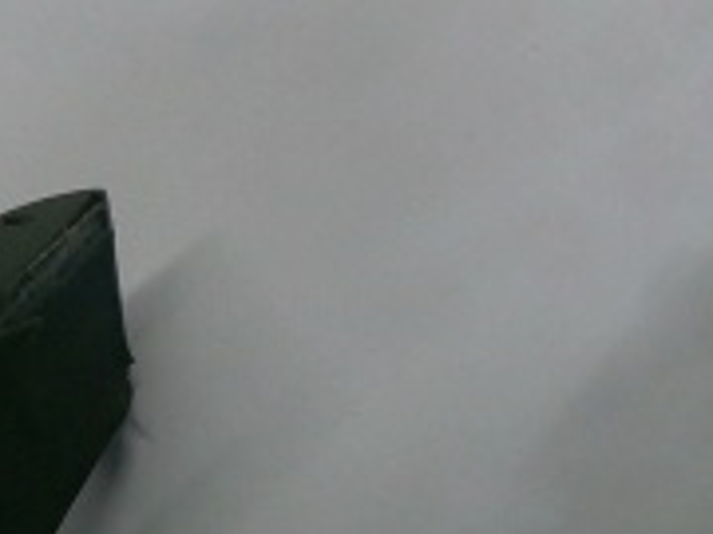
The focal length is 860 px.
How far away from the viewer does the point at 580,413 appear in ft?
0.327

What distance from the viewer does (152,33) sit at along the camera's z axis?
0.409 ft

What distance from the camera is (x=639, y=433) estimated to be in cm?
9.8

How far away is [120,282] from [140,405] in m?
0.016

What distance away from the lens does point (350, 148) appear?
11.5 centimetres

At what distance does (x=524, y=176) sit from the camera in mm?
112

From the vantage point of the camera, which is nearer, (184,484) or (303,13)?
(184,484)

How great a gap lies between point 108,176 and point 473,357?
53 millimetres

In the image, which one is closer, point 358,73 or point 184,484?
point 184,484

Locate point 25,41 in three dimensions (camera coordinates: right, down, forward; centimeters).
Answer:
(-4.7, -3.2, 12.5)

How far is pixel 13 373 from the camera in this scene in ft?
0.234

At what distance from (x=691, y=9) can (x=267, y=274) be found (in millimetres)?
73

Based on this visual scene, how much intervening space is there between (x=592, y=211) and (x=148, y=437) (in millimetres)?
61

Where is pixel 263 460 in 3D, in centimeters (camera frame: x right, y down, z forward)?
(-1.0, 2.2, 9.9)

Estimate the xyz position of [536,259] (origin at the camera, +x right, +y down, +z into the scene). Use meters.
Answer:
(0.023, -0.001, 0.108)

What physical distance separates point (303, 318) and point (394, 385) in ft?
0.046

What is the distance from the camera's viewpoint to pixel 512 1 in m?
0.124

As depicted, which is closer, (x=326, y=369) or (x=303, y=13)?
(x=326, y=369)

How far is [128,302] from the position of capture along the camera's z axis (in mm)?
107

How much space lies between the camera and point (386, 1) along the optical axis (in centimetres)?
12.5

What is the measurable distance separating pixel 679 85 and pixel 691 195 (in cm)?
1.8
